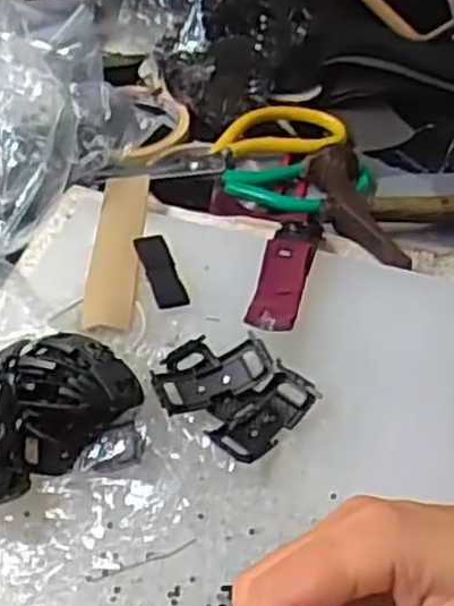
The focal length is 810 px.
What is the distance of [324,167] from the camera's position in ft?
1.87

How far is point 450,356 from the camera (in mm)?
441

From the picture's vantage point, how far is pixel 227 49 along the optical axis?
62.5 centimetres

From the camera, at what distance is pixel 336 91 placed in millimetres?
645

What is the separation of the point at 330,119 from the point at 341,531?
0.44 meters

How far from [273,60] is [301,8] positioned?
0.07m

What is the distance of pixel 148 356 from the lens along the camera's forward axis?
41.9 cm

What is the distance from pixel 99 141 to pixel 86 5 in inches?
4.82

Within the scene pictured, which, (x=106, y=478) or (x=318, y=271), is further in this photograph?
(x=318, y=271)

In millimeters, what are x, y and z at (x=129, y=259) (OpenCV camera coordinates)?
(-55, -24, 471)

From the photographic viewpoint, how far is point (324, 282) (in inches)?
18.18

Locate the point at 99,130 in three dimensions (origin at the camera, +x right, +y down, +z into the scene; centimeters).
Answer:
(-9.0, -12.1, 58.6)

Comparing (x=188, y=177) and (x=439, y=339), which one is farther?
(x=188, y=177)

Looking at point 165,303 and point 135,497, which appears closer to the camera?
point 135,497

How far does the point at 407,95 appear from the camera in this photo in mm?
639

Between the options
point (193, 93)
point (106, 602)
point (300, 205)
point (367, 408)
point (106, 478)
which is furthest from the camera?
point (193, 93)

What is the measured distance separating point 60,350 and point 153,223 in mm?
131

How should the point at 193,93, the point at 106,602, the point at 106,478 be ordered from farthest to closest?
the point at 193,93, the point at 106,478, the point at 106,602

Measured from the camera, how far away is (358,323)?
449 millimetres

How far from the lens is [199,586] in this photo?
0.34m

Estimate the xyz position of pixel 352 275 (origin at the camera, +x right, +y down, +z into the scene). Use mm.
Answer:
(74, -16, 468)

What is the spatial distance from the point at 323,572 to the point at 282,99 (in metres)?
0.49

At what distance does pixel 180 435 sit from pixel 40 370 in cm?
7.3
